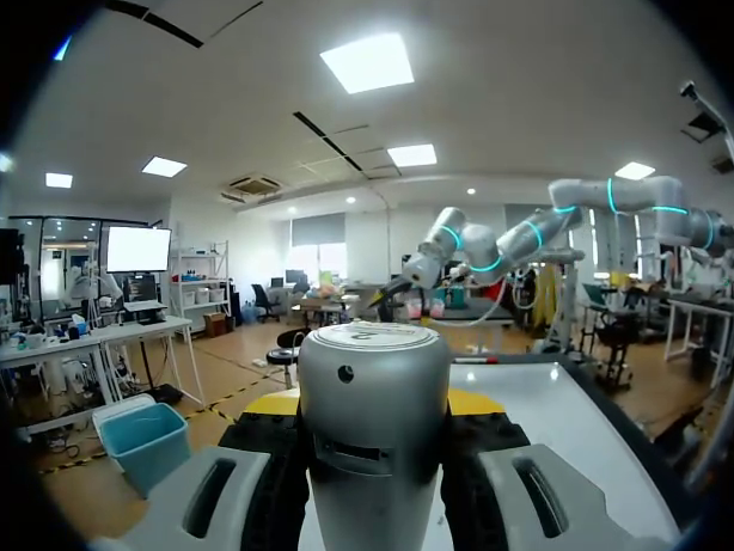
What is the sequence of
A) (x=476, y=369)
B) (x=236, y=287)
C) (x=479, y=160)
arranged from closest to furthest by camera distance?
(x=476, y=369) < (x=479, y=160) < (x=236, y=287)

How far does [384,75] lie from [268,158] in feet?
6.765

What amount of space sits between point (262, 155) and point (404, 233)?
3.000 metres

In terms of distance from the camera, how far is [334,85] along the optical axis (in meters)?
1.693

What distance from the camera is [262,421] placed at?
0.237ft

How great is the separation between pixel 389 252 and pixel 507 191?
2577 millimetres

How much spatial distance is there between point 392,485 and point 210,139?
3.218 m

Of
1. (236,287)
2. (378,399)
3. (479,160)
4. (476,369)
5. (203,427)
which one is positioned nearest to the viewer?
(378,399)

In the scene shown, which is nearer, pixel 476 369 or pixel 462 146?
pixel 476 369

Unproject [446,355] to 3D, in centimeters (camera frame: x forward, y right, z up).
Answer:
(7.8, 2.6, -2.7)

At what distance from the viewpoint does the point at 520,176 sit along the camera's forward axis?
3.301m

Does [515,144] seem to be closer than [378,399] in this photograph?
No

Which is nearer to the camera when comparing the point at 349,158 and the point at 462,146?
the point at 462,146

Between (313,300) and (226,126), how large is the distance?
208.2 centimetres

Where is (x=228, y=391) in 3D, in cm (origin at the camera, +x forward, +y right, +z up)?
(191.7, -129.4, -105.8)

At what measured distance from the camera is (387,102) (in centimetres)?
198.0

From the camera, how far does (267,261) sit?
5580mm

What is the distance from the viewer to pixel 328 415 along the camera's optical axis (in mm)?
69

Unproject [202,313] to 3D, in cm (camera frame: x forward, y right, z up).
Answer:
(396.2, -307.0, -68.5)

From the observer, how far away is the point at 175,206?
3.595m

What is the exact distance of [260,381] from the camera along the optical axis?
220.6 cm

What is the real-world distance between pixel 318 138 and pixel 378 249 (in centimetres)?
272.6

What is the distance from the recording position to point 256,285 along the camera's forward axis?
4.942 meters
